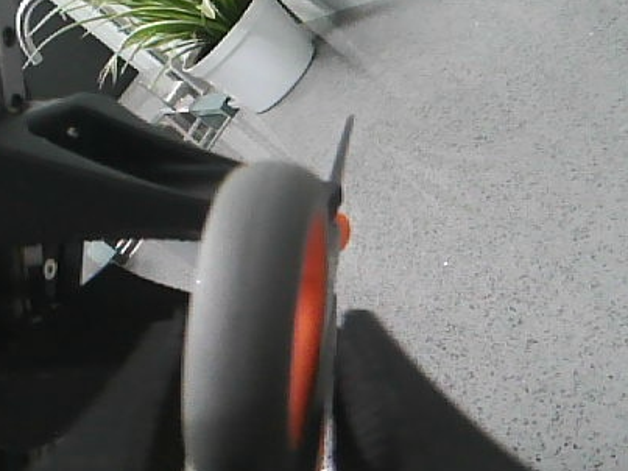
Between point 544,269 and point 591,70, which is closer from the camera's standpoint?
point 544,269

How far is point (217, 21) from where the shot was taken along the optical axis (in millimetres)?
1119

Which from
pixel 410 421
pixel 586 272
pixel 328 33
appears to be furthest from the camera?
pixel 328 33

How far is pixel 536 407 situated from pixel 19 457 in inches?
12.44

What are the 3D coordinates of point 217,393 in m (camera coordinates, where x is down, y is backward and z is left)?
(0.016, -0.079, 0.010)

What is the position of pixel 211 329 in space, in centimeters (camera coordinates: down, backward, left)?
(1.0, -8.0, 1.1)

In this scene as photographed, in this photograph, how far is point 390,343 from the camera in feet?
0.339

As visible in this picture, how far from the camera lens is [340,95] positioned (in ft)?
3.209

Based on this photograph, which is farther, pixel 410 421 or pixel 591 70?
pixel 591 70

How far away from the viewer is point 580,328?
1.494ft

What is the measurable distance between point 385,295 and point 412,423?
54.0 centimetres

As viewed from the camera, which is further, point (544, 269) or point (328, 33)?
point (328, 33)

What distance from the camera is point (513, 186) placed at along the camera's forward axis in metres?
0.582

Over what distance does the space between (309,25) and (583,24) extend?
2.296 feet

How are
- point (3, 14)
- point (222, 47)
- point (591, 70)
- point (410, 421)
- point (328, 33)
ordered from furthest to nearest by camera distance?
point (328, 33) → point (222, 47) → point (591, 70) → point (3, 14) → point (410, 421)

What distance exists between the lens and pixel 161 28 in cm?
115.6

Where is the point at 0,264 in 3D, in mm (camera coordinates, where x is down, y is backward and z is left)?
(7, -183, 76)

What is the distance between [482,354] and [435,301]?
0.075 m

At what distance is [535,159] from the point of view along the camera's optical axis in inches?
22.86

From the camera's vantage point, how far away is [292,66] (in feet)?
3.732

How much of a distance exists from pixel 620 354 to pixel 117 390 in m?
0.384

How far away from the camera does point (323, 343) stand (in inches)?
3.60
